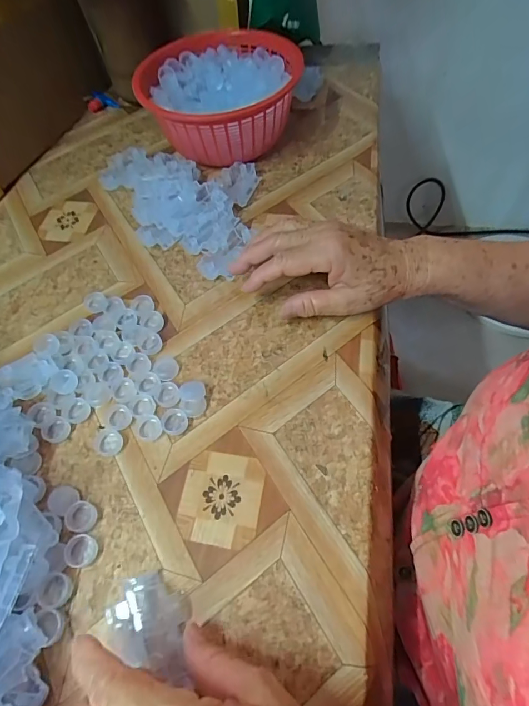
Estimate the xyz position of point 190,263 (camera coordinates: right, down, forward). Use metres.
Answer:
(-0.076, -0.092, 0.429)

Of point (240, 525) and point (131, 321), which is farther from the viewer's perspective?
point (131, 321)

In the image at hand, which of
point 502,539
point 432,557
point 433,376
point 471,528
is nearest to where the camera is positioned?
point 502,539

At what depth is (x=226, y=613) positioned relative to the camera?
0.261 meters

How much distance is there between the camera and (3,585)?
0.243m

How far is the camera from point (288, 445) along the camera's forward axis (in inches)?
12.38

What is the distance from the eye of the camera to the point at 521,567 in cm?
22.2

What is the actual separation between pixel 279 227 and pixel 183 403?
17.2cm

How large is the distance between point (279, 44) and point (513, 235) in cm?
120.0

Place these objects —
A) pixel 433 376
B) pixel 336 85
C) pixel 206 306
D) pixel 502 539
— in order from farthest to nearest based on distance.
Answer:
pixel 433 376 → pixel 336 85 → pixel 206 306 → pixel 502 539

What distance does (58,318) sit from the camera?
15.71 inches

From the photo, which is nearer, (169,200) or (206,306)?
(206,306)

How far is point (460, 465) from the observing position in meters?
0.309

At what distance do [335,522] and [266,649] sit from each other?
0.085m

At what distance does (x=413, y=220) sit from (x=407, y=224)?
7.7 centimetres

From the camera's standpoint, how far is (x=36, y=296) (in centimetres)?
42.2

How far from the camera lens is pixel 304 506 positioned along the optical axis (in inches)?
11.40

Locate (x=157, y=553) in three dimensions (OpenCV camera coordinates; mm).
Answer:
(-72, 136, 282)

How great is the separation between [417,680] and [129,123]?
0.713 metres

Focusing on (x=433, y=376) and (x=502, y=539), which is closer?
(x=502, y=539)

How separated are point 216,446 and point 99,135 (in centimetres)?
50.3

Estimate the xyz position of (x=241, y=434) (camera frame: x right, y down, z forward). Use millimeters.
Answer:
(-17, 63, 322)

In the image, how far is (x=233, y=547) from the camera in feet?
0.921
